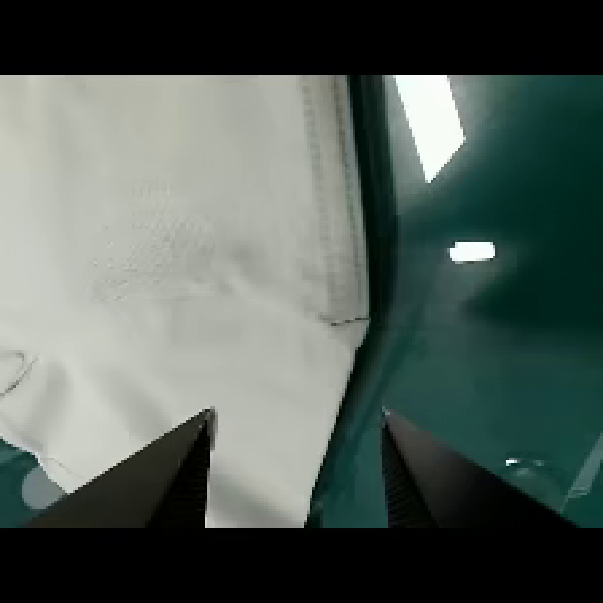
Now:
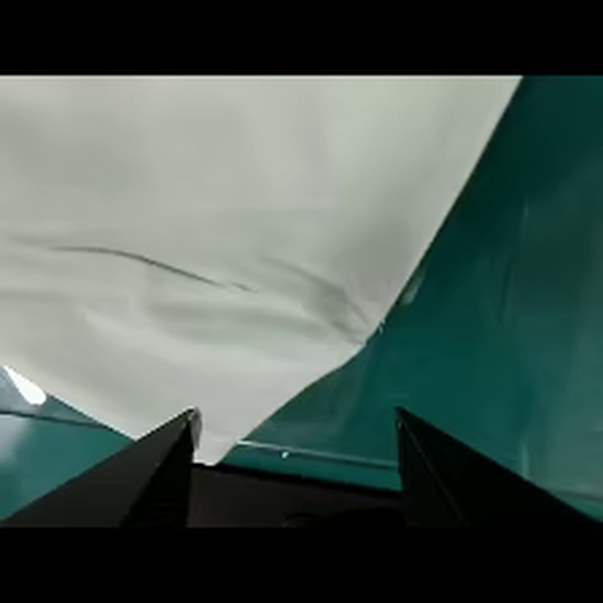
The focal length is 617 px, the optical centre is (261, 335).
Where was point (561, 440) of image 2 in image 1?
out of view
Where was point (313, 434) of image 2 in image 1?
out of view
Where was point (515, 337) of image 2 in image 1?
out of view
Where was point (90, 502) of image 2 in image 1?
on the gripper
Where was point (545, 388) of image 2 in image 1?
out of view
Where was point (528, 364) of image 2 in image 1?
out of view
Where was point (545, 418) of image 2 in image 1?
out of view
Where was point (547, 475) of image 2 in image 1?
out of view
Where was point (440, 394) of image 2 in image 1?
out of view
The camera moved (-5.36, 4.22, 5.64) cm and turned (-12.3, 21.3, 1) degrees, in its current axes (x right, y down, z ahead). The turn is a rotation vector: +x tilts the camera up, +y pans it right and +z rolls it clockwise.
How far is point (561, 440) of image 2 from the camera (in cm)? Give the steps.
Match in image 1: out of view, so can't triangulate
Estimated depth ≈ 23.0 cm
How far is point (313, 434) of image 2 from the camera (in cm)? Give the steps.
Match in image 1: out of view, so can't triangulate
Estimated depth ≈ 26.6 cm
